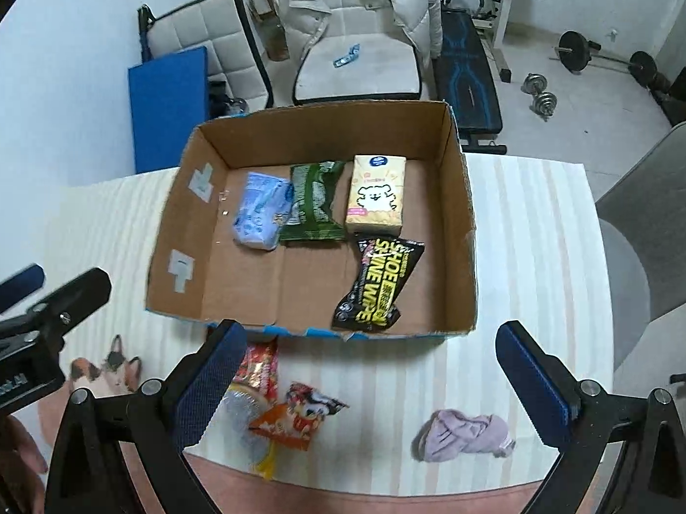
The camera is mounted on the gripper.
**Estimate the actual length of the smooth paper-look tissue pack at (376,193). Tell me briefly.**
Around 9.1 cm long.

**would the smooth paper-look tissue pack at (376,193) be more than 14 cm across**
No.

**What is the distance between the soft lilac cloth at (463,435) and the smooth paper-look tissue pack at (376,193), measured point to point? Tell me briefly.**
That's roughly 28.5 cm.

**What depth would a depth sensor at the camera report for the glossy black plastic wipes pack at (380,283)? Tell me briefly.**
The depth is 30.6 cm.

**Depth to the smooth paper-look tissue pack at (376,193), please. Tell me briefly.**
About 32.4 cm.

